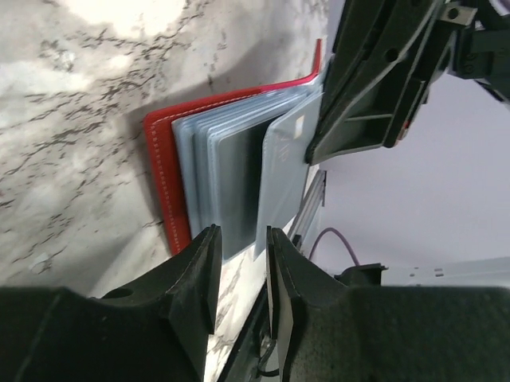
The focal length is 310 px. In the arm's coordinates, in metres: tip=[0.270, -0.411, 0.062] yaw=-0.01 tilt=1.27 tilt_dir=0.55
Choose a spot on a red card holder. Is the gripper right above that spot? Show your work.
Red card holder: at (165, 166)
Spot straight below the gripper: (172, 222)
Error right in the image ≈ -0.007 m
Error up in the image ≈ 0.032 m
Image right, in the arm's axes = (cos(yaw), sin(yaw)) = (cos(-0.01), sin(-0.01)) = (1.000, -0.010)
Image up, in the arm's axes = (-sin(yaw), cos(yaw)) = (0.010, 1.000)
Move = error right · image right + error up · image up = -0.007 · (1.000, -0.010) + 0.032 · (0.010, 1.000) = (-0.007, 0.032) m
Target = tip + move = (0.270, -0.411) + (-0.007, 0.032) = (0.263, -0.379) m
Distance to move = √((-0.007)² + 0.032²) = 0.033 m
Lined up (within 0.02 m)? 0.033 ≥ 0.02, so no
